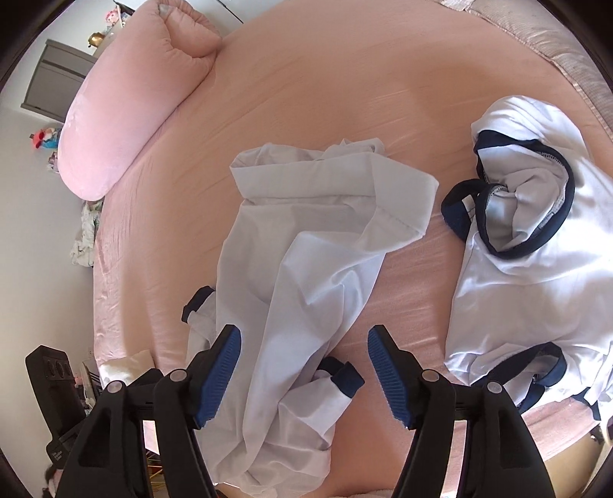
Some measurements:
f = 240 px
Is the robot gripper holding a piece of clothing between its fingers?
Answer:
No, there is nothing between the gripper's fingers in this view.
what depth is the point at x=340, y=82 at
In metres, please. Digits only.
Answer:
0.244
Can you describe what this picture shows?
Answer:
Black and blue robot grippers reach over a bed with a pink sheet, where white garments with dark trim lie crumpled near a pink pillow.
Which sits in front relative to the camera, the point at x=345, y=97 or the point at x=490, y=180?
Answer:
point at x=490, y=180
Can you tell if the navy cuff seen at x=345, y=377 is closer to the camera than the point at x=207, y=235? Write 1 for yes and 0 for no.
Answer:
1
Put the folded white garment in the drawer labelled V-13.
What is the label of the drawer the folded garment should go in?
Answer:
Drawer V-13
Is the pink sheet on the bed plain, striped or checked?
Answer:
Plain
